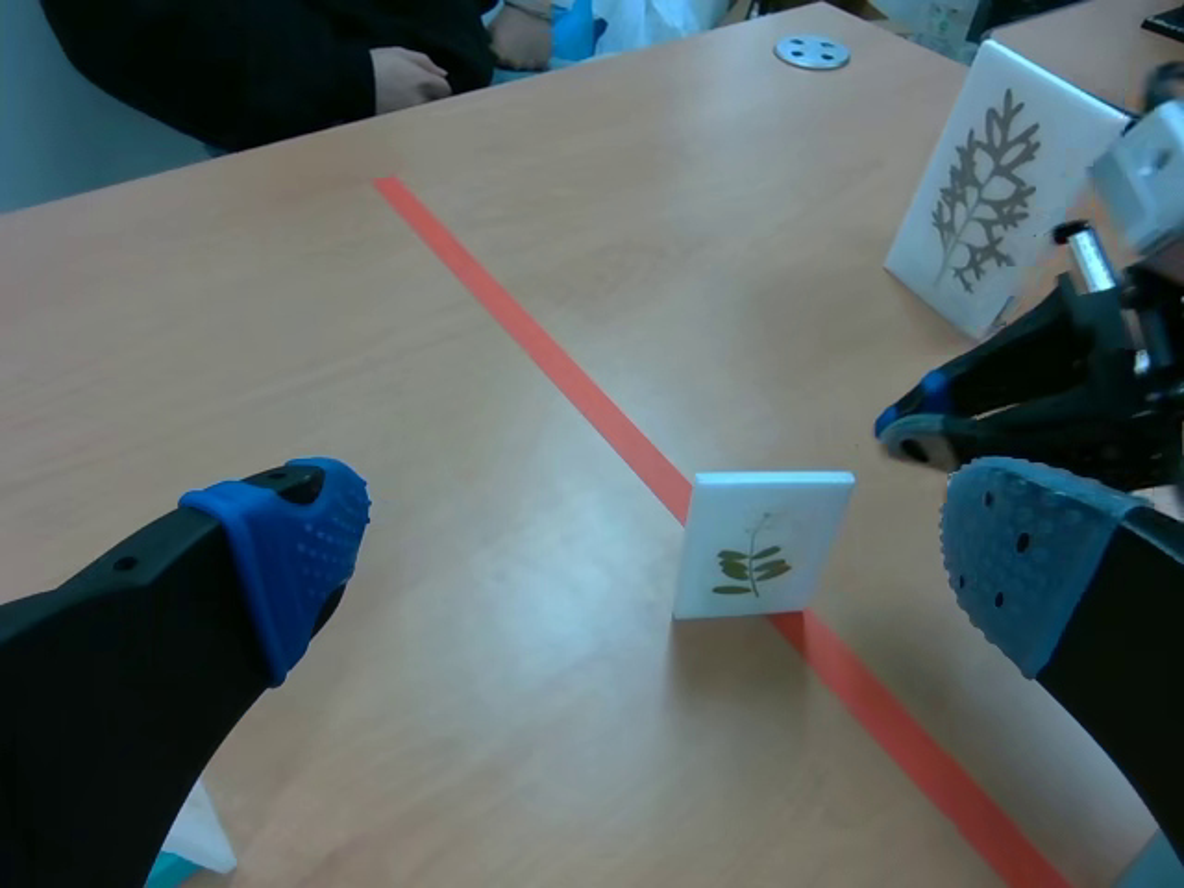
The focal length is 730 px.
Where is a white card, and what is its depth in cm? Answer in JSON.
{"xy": [763, 528], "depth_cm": 28.5}
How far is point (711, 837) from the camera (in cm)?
27.3
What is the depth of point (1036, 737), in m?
0.300
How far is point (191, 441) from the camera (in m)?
0.370
